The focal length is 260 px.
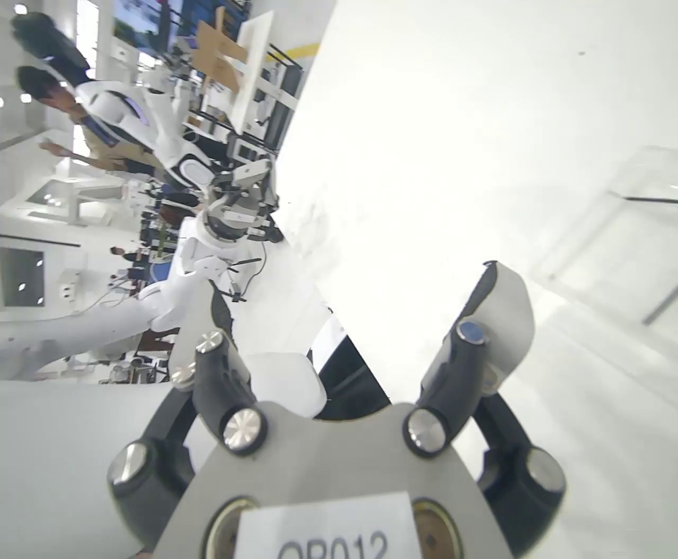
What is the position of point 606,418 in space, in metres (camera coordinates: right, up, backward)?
(0.174, -0.101, -0.157)

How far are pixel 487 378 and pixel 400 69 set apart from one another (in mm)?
424

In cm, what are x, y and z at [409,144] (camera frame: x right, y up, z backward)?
(8.7, 16.2, -31.7)

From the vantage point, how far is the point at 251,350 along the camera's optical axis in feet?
8.120

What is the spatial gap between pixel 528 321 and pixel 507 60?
0.953 feet

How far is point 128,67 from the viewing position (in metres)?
3.452

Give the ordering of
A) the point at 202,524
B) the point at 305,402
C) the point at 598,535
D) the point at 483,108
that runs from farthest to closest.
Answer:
1. the point at 305,402
2. the point at 483,108
3. the point at 598,535
4. the point at 202,524

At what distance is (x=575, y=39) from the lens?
7.79 inches

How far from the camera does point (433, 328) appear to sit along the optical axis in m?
0.255

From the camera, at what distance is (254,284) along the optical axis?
2558 mm

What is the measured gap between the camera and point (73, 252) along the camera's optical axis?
393.9cm

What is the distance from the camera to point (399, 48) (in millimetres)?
355

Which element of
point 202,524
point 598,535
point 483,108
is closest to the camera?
point 202,524

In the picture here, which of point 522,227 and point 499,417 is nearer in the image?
point 499,417

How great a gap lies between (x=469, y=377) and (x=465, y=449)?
0.701 feet

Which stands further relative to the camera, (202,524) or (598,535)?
(598,535)

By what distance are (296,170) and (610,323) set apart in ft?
1.823

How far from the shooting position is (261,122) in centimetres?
260.2

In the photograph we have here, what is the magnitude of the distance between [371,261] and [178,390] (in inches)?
11.06

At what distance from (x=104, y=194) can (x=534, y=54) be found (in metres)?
6.143

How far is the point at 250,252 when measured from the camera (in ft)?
8.913

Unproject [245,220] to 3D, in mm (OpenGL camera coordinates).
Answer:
(-141, 66, -342)

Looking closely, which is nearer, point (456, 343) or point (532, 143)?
point (456, 343)
